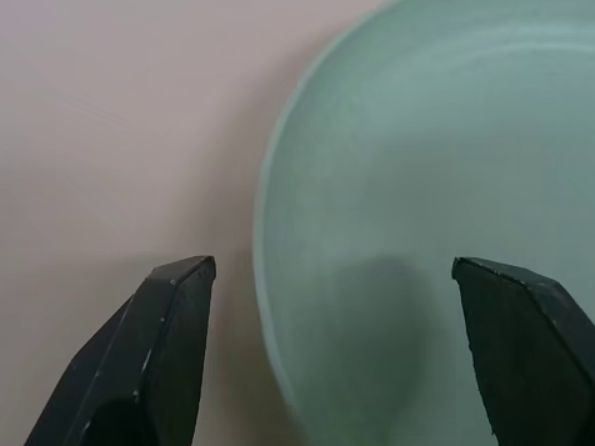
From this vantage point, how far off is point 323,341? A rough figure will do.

~11 cm.

